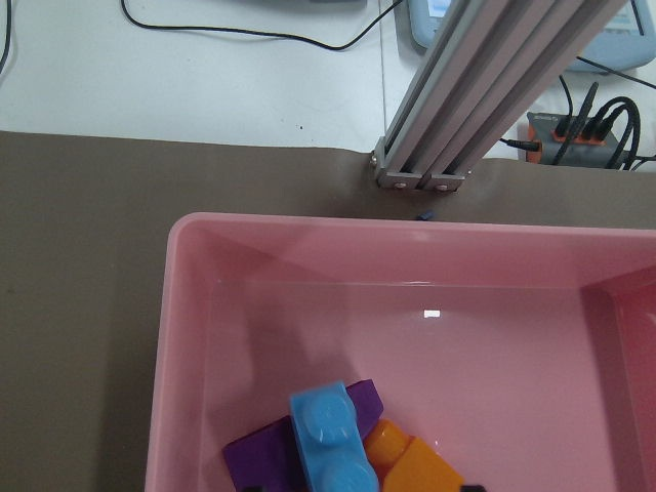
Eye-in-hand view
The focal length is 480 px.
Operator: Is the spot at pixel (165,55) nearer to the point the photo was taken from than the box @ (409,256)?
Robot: No.
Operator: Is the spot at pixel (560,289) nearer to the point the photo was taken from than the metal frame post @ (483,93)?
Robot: No.
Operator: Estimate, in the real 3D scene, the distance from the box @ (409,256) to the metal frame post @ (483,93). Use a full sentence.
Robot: In the real scene, the box @ (409,256) and the metal frame post @ (483,93) are separated by 9.9 centimeters, point to point.
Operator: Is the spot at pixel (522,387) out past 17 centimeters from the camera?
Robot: Yes.
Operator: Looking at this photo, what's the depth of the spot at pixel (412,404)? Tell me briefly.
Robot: The depth of the spot at pixel (412,404) is 32.0 centimeters.
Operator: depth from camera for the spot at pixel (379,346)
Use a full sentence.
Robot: Looking through the camera, the spot at pixel (379,346) is about 32.8 centimeters away.
